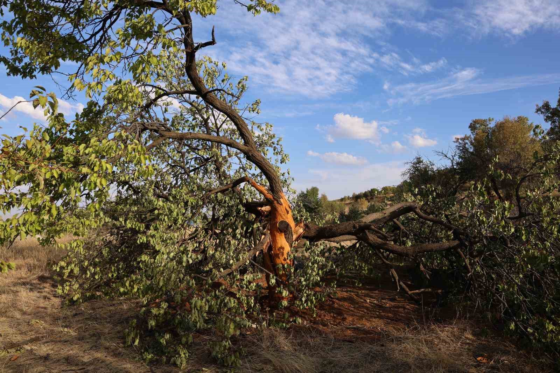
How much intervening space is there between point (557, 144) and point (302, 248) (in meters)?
4.63

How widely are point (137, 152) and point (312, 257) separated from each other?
3139 mm

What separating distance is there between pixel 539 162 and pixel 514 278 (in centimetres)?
226

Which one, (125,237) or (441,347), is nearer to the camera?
(441,347)

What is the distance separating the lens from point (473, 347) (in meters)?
5.18

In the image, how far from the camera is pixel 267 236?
6.39m

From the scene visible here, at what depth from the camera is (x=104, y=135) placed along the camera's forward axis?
4777mm

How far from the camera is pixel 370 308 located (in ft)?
22.2

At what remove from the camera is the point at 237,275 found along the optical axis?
18.1ft

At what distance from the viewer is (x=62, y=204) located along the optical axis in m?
4.52

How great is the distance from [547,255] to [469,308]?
7.34 feet

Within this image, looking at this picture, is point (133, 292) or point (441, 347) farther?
point (133, 292)

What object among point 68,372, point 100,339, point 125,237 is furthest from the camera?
point 125,237

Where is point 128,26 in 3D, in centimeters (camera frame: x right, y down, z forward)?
(-191, -201, 462)

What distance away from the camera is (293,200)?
721 cm

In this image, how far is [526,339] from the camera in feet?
16.8

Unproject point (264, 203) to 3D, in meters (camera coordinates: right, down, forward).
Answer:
(-0.30, 0.31, 6.92)

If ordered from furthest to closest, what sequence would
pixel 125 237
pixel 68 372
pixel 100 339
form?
pixel 125 237 > pixel 100 339 > pixel 68 372

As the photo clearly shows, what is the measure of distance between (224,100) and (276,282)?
3817 mm

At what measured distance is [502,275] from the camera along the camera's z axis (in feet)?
19.2

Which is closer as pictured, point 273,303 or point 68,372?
point 68,372

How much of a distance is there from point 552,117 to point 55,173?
33347 mm

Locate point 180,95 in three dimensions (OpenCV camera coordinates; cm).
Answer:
(-201, -184, 741)
